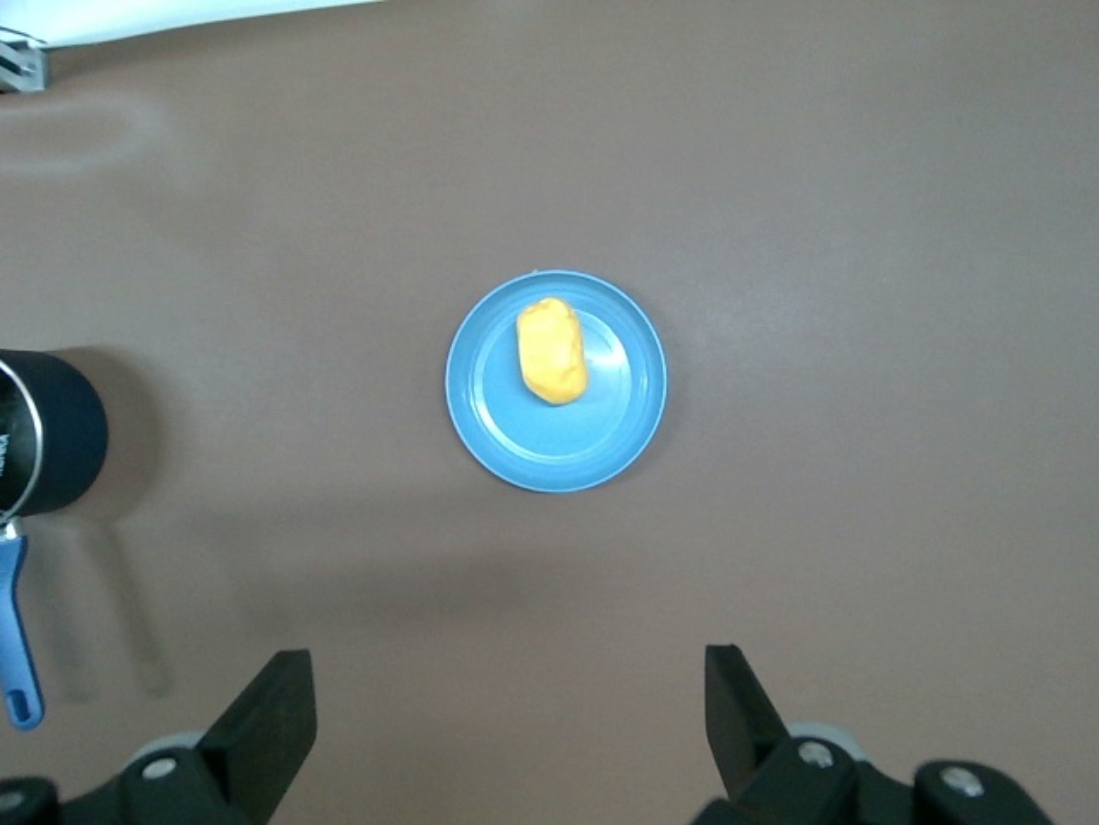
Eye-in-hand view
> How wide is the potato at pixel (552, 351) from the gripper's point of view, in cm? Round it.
5 cm
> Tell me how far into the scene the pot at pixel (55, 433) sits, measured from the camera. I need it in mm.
582 mm
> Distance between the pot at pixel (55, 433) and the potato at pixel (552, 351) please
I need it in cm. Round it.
44 cm
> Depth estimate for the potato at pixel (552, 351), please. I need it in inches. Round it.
22 in
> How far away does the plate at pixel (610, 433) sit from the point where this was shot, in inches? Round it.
24 in
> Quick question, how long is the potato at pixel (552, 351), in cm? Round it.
9 cm
